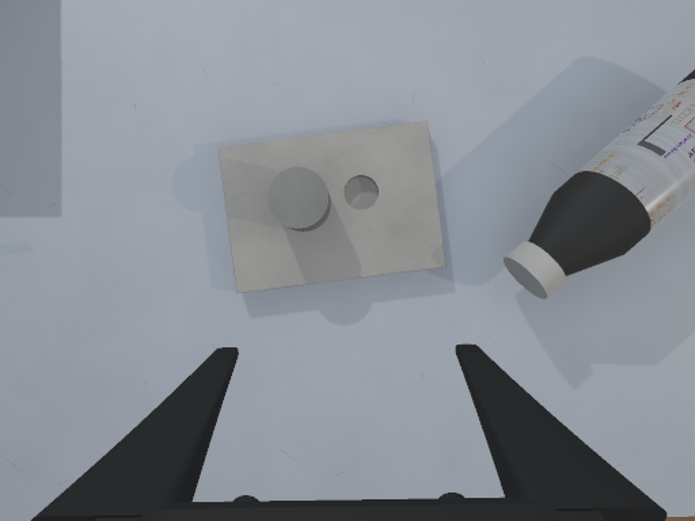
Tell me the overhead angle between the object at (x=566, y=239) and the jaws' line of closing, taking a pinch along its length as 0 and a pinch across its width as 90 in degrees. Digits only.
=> 41
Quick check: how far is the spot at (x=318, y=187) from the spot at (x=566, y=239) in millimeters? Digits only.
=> 127
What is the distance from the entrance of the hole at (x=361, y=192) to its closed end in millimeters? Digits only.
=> 6
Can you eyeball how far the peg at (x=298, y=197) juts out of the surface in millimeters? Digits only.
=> 25
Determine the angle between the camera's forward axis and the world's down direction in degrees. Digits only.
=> 0
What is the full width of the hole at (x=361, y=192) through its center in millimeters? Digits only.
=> 20
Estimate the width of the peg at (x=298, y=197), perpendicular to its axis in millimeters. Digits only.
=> 32
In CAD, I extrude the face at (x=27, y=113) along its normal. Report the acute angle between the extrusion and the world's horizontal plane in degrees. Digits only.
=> 90
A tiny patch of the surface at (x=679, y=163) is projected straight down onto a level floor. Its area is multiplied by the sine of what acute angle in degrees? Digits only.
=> 90
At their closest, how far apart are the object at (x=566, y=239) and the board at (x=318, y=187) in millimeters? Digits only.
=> 31
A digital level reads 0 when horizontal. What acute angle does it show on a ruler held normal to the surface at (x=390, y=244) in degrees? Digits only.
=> 90
